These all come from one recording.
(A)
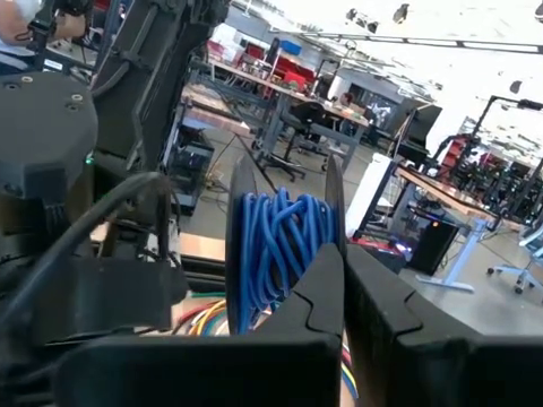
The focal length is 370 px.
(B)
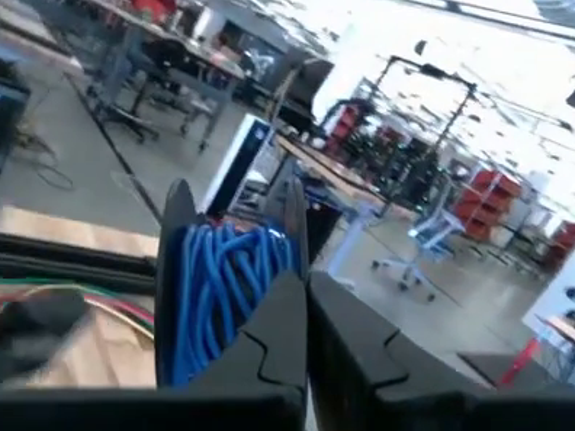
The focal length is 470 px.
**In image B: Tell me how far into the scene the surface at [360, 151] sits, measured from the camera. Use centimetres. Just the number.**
396

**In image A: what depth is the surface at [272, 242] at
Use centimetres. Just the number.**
12

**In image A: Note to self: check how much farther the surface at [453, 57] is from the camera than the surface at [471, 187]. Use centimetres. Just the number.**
109

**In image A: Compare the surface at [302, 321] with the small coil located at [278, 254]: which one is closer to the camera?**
surface at [302, 321]

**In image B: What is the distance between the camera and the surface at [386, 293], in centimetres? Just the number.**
402

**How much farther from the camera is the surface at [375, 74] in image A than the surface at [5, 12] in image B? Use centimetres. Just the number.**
304

